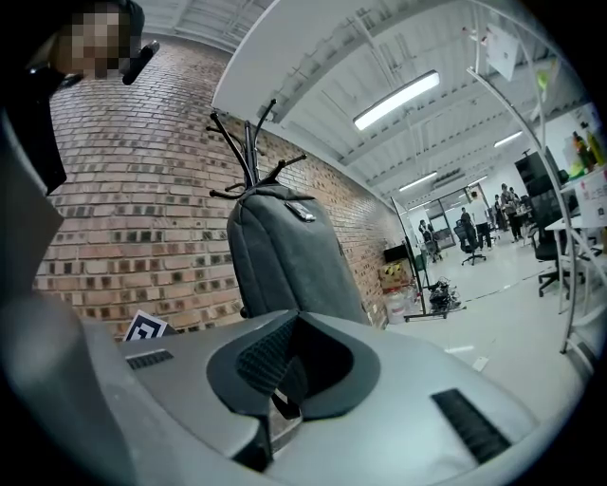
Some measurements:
- How far back from the lens is the backpack at x=285, y=257? No need to be exact.
- I'd estimate 20 centimeters.
- how far away is the spot at pixel x=230, y=181 from the camera in this shot
No need to be exact.
- 78 centimeters or so.
- Estimate the camera's range to the spot at pixel x=203, y=289. No need to be exact.
- 54 centimeters or so.
- What distance is the spot at pixel x=372, y=175 from the camera at? No need to be exact.
- Estimated at 287 centimeters.
- Could you estimate how much farther the spot at pixel x=255, y=177 is from the camera than the spot at pixel x=285, y=212? No need to be exact.
- Roughly 16 centimeters.
